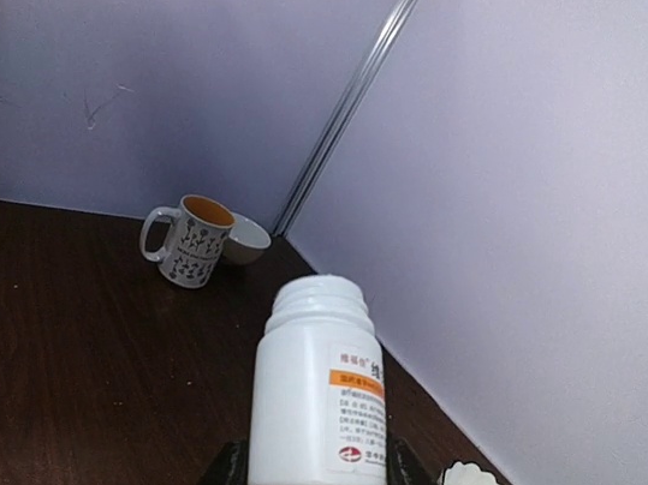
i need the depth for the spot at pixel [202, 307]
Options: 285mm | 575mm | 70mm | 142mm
575mm
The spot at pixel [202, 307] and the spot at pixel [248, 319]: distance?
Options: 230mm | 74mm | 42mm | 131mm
74mm
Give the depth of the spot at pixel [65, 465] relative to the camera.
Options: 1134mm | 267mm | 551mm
267mm
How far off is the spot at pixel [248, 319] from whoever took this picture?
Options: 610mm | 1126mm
610mm
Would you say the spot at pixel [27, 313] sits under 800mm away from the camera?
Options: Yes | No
Yes
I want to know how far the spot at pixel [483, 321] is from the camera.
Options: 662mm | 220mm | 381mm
662mm
